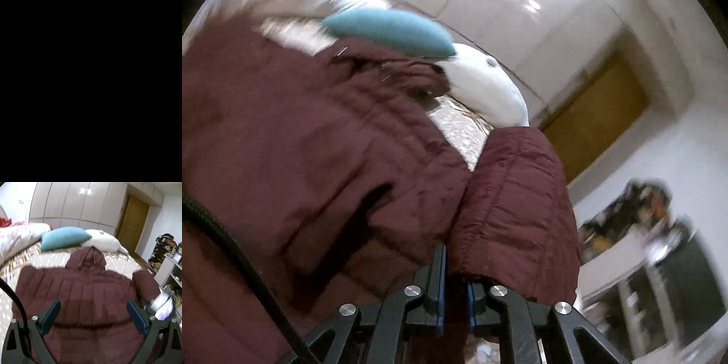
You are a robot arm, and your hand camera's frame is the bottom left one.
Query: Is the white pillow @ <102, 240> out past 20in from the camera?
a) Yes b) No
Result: a)
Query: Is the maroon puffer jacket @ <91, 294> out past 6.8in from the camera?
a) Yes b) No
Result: a)
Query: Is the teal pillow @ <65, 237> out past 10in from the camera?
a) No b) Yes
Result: b)
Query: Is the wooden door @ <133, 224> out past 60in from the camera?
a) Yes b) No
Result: a)
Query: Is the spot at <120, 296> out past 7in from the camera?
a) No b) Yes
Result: b)
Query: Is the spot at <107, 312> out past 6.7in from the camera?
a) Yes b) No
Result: a)
